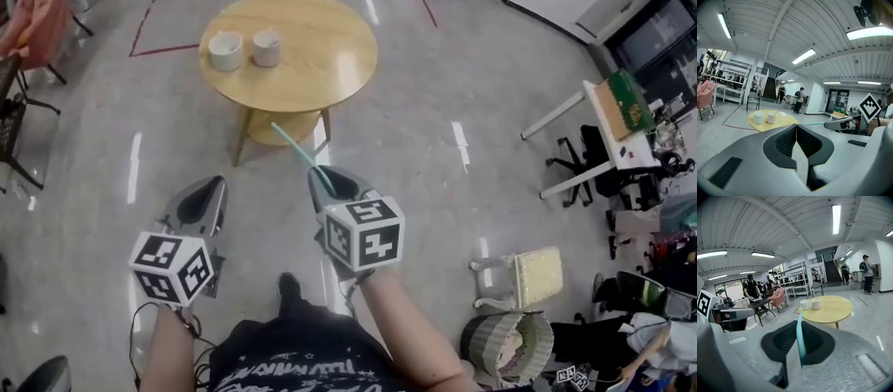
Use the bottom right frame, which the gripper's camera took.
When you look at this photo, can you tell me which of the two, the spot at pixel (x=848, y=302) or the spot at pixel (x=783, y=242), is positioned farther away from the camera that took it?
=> the spot at pixel (x=783, y=242)
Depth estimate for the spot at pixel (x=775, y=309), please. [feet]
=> approximately 8.6 feet
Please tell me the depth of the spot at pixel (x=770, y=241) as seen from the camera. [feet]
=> approximately 6.1 feet
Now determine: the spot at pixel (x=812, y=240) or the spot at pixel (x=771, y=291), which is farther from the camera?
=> the spot at pixel (x=771, y=291)
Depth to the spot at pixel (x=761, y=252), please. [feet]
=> approximately 7.8 feet
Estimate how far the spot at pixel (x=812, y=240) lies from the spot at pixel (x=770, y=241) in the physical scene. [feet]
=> approximately 6.8 feet
